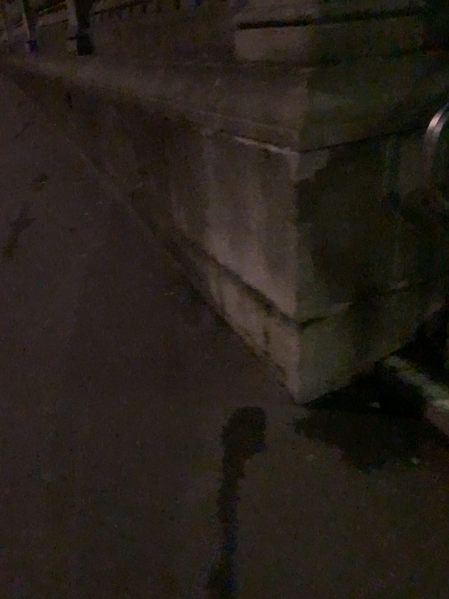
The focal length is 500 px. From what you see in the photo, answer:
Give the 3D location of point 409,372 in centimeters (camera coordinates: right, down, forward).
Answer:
(68, 29, 181)

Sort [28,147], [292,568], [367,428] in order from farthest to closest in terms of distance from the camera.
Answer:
[28,147] > [367,428] > [292,568]

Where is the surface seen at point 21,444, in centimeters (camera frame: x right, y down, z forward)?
(-70, 52, 171)

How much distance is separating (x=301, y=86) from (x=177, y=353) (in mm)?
1145

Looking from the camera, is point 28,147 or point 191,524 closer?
point 191,524

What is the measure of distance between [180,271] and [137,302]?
0.31 meters

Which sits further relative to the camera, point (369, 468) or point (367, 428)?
point (367, 428)

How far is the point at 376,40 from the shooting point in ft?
4.67

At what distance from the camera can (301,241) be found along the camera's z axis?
152 cm

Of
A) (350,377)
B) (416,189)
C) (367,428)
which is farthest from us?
(350,377)

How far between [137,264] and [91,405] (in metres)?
1.03

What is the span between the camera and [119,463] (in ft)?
5.30

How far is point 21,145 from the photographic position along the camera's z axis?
195 inches

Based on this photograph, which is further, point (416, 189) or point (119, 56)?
point (119, 56)

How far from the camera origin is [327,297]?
161cm

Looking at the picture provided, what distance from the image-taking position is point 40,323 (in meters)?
2.32

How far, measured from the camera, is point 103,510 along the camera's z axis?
1.48 m

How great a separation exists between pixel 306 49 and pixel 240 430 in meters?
1.21

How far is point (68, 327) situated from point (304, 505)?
1345 mm

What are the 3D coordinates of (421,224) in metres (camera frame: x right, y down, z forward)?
(0.66, -0.23, 1.67)

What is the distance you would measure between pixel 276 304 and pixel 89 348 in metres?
0.88

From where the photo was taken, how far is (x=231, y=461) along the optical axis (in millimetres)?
1591

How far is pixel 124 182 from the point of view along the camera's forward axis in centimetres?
318
